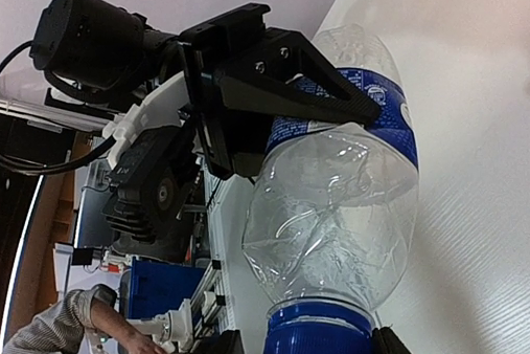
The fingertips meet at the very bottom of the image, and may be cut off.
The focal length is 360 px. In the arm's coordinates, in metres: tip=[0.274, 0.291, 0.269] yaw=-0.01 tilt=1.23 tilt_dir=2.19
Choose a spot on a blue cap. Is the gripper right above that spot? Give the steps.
Blue cap: at (317, 353)
Spot straight below the gripper: (305, 347)
Error right in the picture ~ 0.013 m
Error up in the picture ~ -0.001 m
Picture right, in the arm's axes = (cos(yaw), sin(yaw)) = (cos(-0.01), sin(-0.01)) = (1.000, -0.010)
Picture up, in the arm's axes = (-sin(yaw), cos(yaw)) = (0.010, 1.000)
Move = error right * picture right + error up * picture up = 0.013 * (1.000, -0.010) + (-0.001) * (0.010, 1.000) = (0.013, -0.001) m
New position = tip + move = (0.274, 0.291) + (0.013, -0.001) = (0.287, 0.290) m
Distance to move = sqrt(0.013**2 + (-0.001)**2) = 0.013 m
Lined up (within 0.02 m)? 0.013 < 0.02, so yes
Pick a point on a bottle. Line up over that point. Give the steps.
Bottle: at (326, 242)
Spot straight below the gripper: (305, 347)
Error right in the picture ~ -0.006 m (measured in the arm's xy plane; from this camera angle, the point appears right of the landing spot)
Error up in the picture ~ 0.034 m
Picture right, in the arm's axes = (cos(yaw), sin(yaw)) = (cos(-0.01), sin(-0.01)) = (1.000, -0.010)
Picture up, in the arm's axes = (-sin(yaw), cos(yaw)) = (0.010, 1.000)
Move = error right * picture right + error up * picture up = -0.006 * (1.000, -0.010) + 0.034 * (0.010, 1.000) = (-0.006, 0.034) m
New position = tip + move = (0.274, 0.291) + (-0.006, 0.034) = (0.268, 0.325) m
Distance to move = sqrt((-0.006)**2 + 0.034**2) = 0.035 m
Lined up before moving (within 0.02 m)? 0.035 >= 0.02, so no
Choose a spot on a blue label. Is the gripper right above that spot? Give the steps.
Blue label: at (391, 127)
Spot straight below the gripper: (305, 347)
Error right in the picture ~ -0.012 m (measured in the arm's xy plane; from this camera angle, the point appears right of the landing spot)
Error up in the picture ~ 0.096 m
Picture right, in the arm's axes = (cos(yaw), sin(yaw)) = (cos(-0.01), sin(-0.01)) = (1.000, -0.010)
Picture up, in the arm's axes = (-sin(yaw), cos(yaw)) = (0.010, 1.000)
Move = error right * picture right + error up * picture up = -0.012 * (1.000, -0.010) + 0.096 * (0.010, 1.000) = (-0.011, 0.096) m
New position = tip + move = (0.274, 0.291) + (-0.011, 0.096) = (0.263, 0.387) m
Distance to move = sqrt((-0.011)**2 + 0.096**2) = 0.097 m
Lined up (within 0.02 m)? 0.097 >= 0.02, so no
